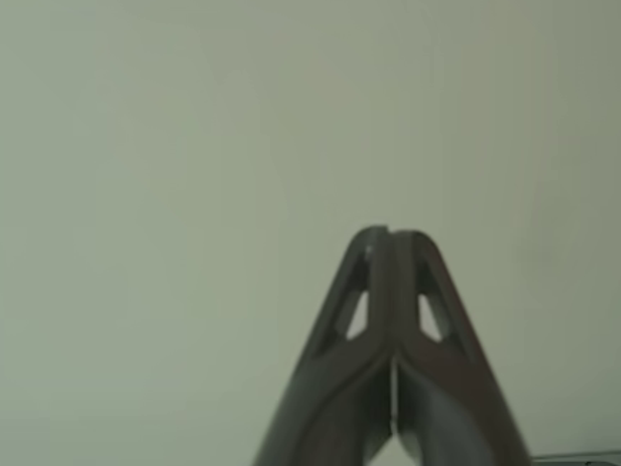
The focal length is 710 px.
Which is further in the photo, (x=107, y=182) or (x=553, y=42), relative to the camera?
(x=107, y=182)

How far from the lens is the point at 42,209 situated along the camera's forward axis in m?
0.704

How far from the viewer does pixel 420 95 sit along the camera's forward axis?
0.651m

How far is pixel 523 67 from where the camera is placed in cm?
63.6

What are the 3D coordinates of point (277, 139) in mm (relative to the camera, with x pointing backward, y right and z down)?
(-676, -31, -90)

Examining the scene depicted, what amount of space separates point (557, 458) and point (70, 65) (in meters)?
0.762

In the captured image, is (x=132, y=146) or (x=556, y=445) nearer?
(x=132, y=146)

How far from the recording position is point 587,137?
67.4 centimetres

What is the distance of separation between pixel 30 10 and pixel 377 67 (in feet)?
0.996

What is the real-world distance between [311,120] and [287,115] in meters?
0.024

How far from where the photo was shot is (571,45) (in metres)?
0.622

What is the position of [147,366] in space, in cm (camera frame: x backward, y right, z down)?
(-82.0, -18.2, 15.1)

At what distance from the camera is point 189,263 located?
0.747 metres

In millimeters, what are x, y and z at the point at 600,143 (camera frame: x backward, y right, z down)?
(-678, 290, -88)

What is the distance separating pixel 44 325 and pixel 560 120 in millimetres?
578

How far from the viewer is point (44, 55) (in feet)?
2.047

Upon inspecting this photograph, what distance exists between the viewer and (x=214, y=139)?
675mm

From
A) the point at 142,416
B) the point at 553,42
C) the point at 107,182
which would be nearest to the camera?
the point at 553,42

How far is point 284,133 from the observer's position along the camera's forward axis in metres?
0.673

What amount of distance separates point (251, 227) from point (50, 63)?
24.4 centimetres

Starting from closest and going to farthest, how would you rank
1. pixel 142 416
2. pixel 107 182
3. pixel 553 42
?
pixel 553 42
pixel 107 182
pixel 142 416

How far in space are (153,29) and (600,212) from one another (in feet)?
1.585

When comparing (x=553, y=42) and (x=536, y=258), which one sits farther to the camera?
(x=536, y=258)
